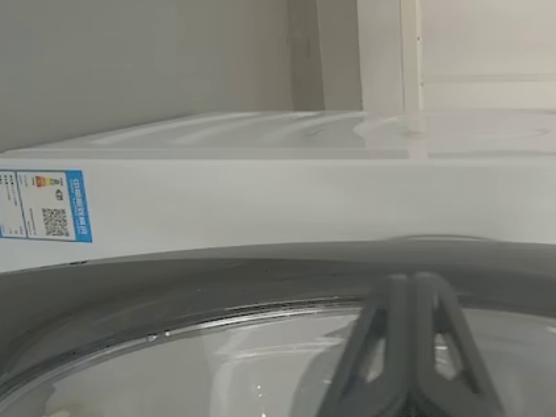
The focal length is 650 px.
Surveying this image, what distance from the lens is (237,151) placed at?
0.562 meters

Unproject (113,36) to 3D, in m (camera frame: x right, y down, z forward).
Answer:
(-0.170, -0.184, 0.729)

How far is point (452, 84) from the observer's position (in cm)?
113.4

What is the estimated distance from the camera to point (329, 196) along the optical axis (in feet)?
1.643

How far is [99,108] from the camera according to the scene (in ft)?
2.373

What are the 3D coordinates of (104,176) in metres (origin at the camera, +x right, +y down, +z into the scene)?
(-0.141, -0.027, 0.588)

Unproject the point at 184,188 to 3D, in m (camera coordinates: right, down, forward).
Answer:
(-0.072, -0.016, 0.555)

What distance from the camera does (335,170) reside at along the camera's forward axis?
49.4 cm

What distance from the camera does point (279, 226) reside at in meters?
0.524

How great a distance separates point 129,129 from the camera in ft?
2.451

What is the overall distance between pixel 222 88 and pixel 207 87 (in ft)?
0.121

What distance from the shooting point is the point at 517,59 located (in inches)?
42.02

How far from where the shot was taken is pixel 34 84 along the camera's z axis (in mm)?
654
